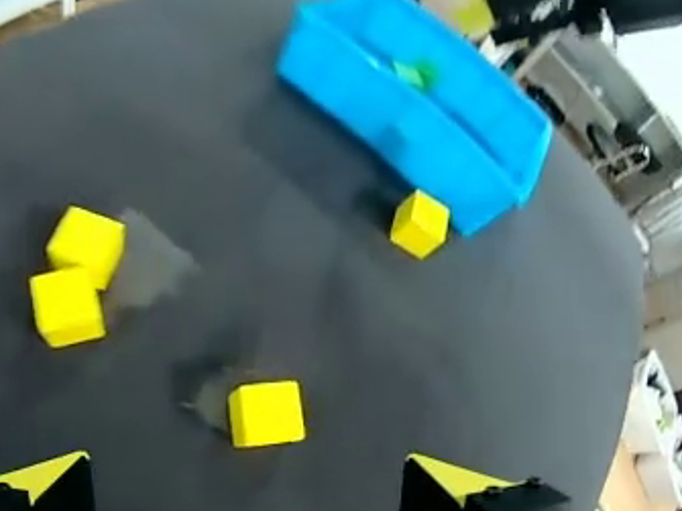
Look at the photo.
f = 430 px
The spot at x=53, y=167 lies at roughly 227 millimeters from the camera.
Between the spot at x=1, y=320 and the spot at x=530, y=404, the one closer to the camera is the spot at x=1, y=320.
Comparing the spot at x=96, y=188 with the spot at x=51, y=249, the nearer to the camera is the spot at x=51, y=249.
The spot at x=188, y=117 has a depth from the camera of 291 millimeters.
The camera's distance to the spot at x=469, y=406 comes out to 287 millimeters.
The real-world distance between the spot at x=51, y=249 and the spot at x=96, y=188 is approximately 68 millimeters.
